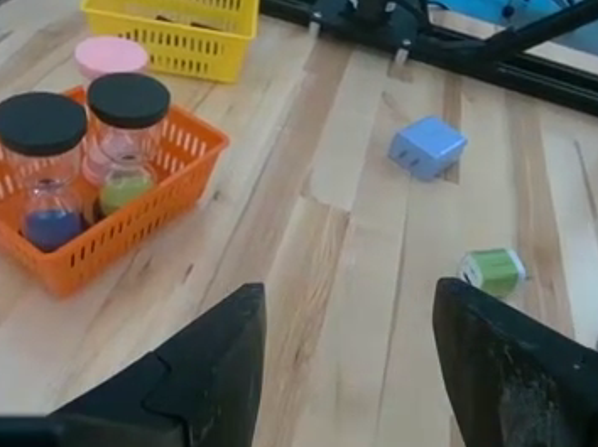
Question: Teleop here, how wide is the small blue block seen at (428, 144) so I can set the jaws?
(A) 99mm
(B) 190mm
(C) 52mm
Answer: C

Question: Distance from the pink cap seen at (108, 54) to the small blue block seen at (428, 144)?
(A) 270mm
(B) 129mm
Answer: A

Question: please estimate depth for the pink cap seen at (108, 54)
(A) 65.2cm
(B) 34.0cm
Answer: B

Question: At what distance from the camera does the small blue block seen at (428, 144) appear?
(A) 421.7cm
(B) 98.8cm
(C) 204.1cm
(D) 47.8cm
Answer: D

